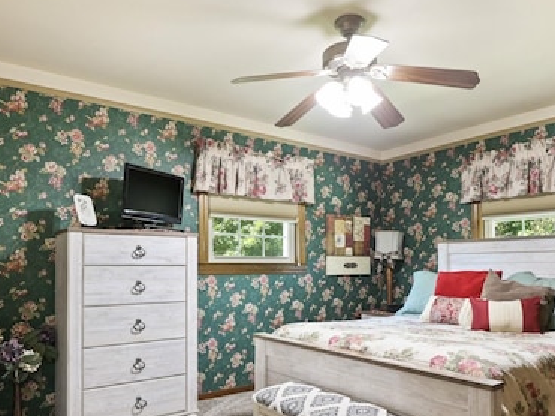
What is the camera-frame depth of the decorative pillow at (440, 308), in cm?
328.5
